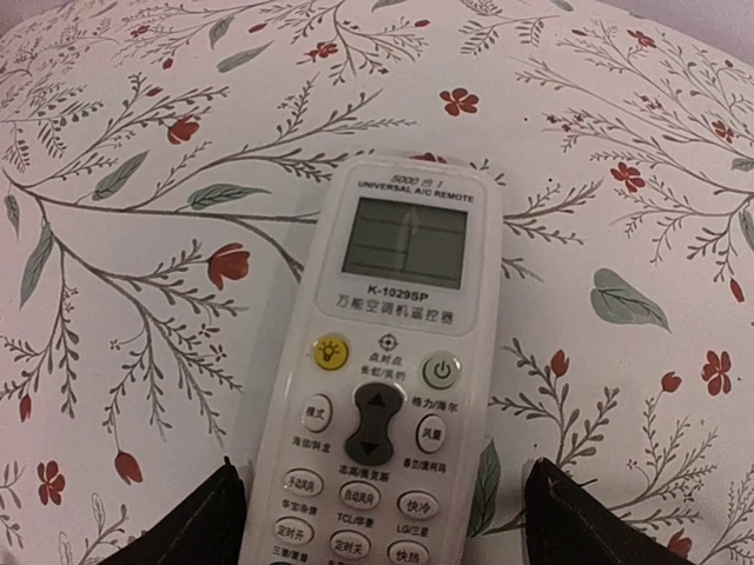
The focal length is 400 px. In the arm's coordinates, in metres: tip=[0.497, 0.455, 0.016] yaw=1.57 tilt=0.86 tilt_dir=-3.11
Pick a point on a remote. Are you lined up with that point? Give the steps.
Remote: pixel (368, 462)
Going straight down, the gripper lands at: (384, 485)
Gap right in the picture: about -0.002 m
Gap up in the picture: about 0.007 m
Picture right, in the arm's axes = (cos(yaw), sin(yaw)) = (cos(1.57), sin(1.57)) = (0.001, 1.000)
Picture up, in the arm's axes = (-sin(yaw), cos(yaw)) = (-1.000, 0.001)
Move = gap right * picture right + gap up * picture up = -0.002 * (0.001, 1.000) + 0.007 * (-1.000, 0.001) = (-0.007, -0.002) m
New position = tip + move = (0.497, 0.455) + (-0.007, -0.002) = (0.490, 0.453) m
Length of the move = sqrt((-0.007)^2 + (-0.002)^2) = 0.007 m
Lined up (within 0.02 m)? 0.007 < 0.02, so yes
